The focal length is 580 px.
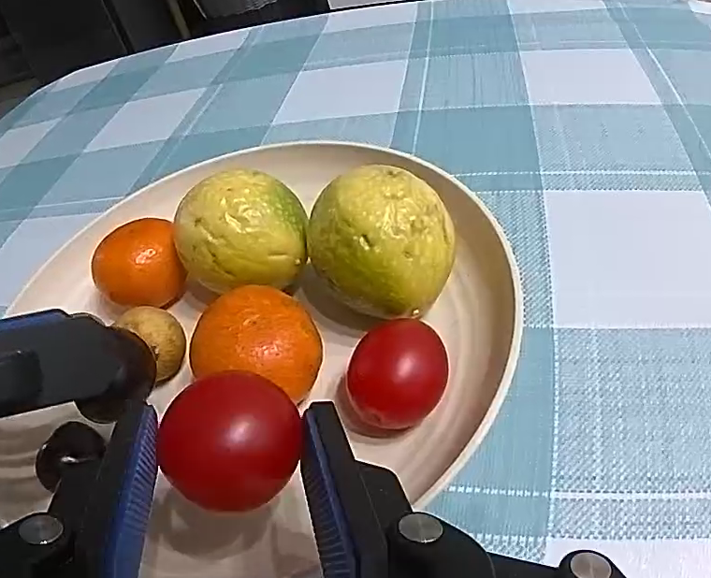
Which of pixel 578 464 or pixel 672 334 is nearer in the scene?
pixel 578 464

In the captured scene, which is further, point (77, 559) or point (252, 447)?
point (252, 447)

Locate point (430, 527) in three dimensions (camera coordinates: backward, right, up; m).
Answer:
(-0.080, 0.012, -0.035)

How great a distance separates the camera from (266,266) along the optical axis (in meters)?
0.195

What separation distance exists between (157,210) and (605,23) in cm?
33.1

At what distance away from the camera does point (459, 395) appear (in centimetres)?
17.0

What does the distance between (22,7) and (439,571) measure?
2.296m

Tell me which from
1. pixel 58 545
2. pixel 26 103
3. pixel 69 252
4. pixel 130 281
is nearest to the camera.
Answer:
pixel 58 545

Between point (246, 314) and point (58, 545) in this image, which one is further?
point (246, 314)

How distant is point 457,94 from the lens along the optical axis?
31.5cm

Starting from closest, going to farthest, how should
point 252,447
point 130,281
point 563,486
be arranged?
point 252,447 → point 563,486 → point 130,281

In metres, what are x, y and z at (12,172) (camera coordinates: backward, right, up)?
(-0.383, -0.263, 0.093)

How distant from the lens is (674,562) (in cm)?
12.6

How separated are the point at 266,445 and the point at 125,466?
0.104 ft

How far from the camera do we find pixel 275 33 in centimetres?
45.5

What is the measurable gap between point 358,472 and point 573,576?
0.041 meters

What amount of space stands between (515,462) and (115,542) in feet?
0.393

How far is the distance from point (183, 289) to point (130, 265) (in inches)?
1.16

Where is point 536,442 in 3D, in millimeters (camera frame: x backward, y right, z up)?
(-162, 56, -45)

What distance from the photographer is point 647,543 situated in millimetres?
132

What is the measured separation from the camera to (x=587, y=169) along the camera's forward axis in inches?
9.65

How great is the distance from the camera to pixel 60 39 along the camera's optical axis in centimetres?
177.4

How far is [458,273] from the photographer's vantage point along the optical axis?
0.201 meters
